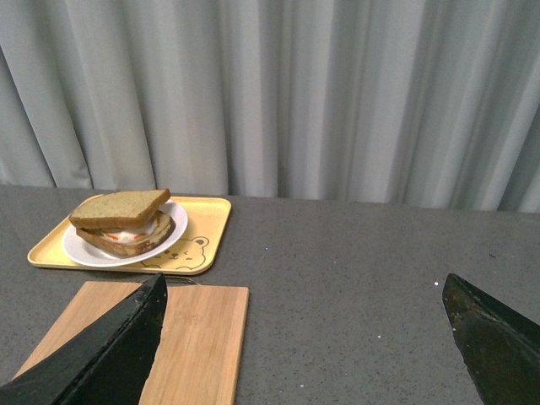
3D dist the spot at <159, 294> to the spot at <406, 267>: 19.9 inches.
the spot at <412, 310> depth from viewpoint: 18.0 inches.
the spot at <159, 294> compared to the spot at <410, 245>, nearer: The spot at <159, 294>.
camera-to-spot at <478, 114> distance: 24.7 inches.
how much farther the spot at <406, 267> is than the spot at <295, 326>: 3.9 inches.
